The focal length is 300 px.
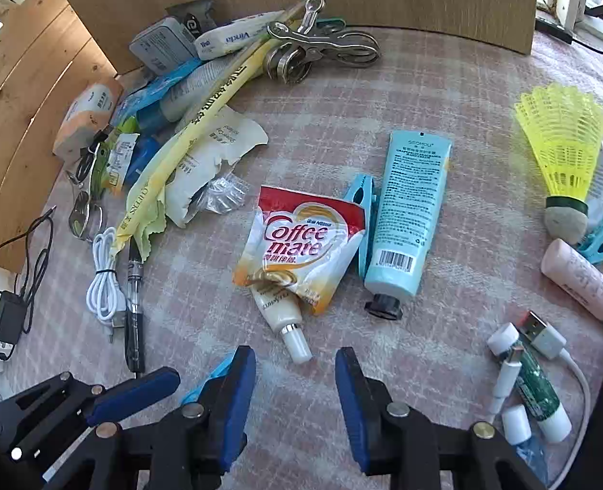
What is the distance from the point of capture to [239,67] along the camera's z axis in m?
0.193

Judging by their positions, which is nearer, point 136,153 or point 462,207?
point 462,207

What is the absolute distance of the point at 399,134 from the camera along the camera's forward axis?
162 mm

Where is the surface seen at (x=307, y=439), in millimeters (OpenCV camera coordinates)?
(4, 99, 128)

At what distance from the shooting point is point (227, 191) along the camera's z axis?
179mm

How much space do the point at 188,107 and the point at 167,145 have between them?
48mm

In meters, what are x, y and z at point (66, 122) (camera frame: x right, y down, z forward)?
(-0.311, -0.177, 0.278)

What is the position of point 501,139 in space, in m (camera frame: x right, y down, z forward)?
(0.123, -0.069, 0.143)

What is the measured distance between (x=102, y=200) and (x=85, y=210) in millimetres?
26

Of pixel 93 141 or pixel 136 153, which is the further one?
pixel 93 141

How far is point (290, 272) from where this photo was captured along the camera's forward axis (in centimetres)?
14.0

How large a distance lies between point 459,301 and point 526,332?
0.039 meters

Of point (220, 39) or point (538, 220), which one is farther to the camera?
point (220, 39)

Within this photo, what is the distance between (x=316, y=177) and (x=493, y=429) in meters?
0.155

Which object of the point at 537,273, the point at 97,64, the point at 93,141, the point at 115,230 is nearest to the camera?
the point at 537,273

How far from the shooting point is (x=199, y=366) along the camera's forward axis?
0.161 meters

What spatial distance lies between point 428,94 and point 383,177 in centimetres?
8.0

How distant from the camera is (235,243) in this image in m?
0.178

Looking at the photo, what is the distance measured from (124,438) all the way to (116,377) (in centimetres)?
16.3

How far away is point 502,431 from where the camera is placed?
0.095 meters

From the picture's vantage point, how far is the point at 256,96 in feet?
0.714

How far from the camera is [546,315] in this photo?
4.27 inches

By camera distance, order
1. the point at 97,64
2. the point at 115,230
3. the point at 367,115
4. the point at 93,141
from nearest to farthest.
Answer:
the point at 367,115, the point at 115,230, the point at 93,141, the point at 97,64
